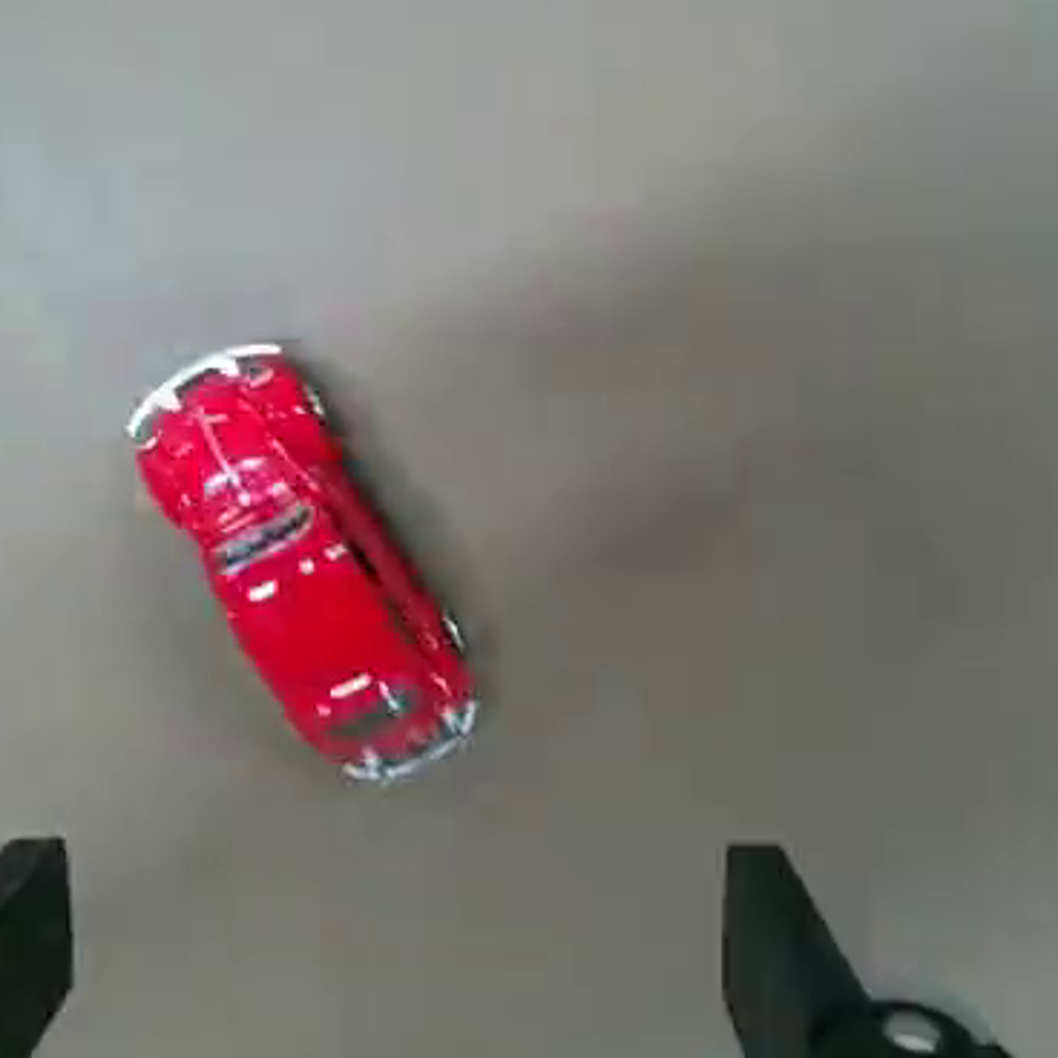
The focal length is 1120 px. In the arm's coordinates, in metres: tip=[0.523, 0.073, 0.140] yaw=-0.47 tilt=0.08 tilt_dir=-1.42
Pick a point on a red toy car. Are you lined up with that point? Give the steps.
Red toy car: pixel (332, 613)
Spot straight below the gripper: (412, 612)
Error right in the picture ≈ -0.019 m
Error up in the picture ≈ 0.004 m
Picture right, in the arm's axes = (cos(yaw), sin(yaw)) = (cos(-0.47), sin(-0.47)) = (0.892, -0.453)
Picture up, in the arm's axes = (-sin(yaw), cos(yaw)) = (0.453, 0.892)
Move = error right × picture right + error up × picture up = -0.019 × (0.892, -0.453) + 0.004 × (0.453, 0.892) = (-0.015, 0.012) m
Goal = tip + move = (0.523, 0.073) + (-0.015, 0.012) = (0.508, 0.085) m
Distance to move = √((-0.015)² + 0.012²) = 0.019 m
Lined up (within 0.02 m)? 0.019 < 0.02, so yes
